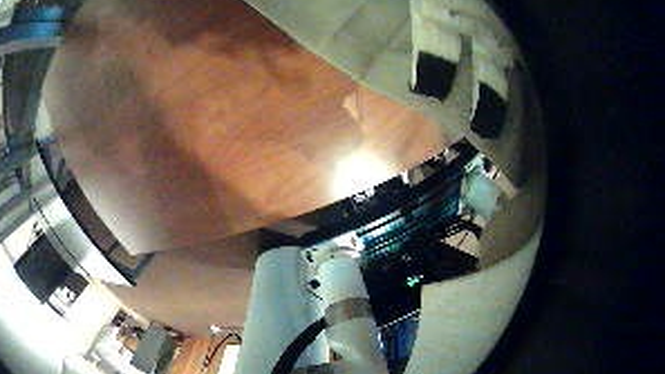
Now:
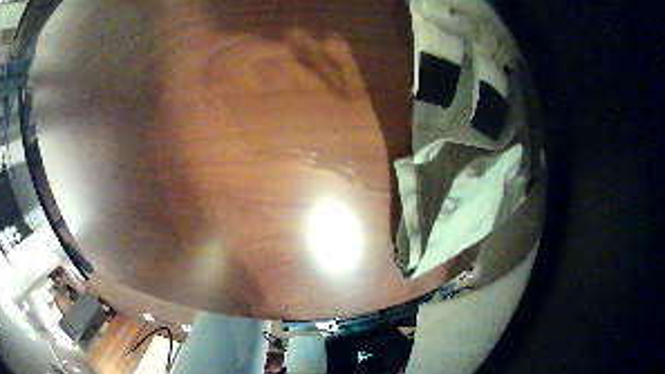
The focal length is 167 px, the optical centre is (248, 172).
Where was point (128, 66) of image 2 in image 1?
[115, 70]
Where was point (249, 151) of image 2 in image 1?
[179, 74]
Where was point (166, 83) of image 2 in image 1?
[135, 67]
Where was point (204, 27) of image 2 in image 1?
[142, 34]
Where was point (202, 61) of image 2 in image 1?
[146, 48]
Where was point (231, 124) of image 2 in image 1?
[167, 66]
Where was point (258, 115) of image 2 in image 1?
[176, 55]
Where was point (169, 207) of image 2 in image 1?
[154, 134]
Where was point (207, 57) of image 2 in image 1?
[147, 45]
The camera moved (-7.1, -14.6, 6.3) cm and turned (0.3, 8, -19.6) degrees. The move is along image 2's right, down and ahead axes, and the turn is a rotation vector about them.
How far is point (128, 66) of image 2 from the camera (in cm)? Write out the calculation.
Match in image 1: (115, 70)
Lens distortion: too large to triangulate
Estimated depth ≈ 11.5 cm
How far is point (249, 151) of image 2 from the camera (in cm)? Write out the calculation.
Match in image 1: (179, 74)
Lens distortion: too large to triangulate
Estimated depth ≈ 12.5 cm
